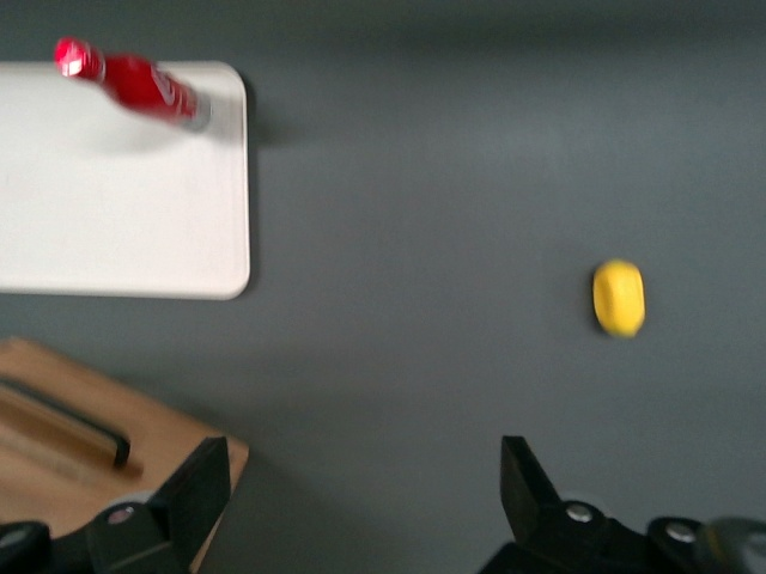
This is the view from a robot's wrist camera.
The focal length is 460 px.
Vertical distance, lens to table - 55.5 centimetres
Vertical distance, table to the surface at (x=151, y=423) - 5.5 centimetres
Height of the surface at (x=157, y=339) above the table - 0.0 centimetres
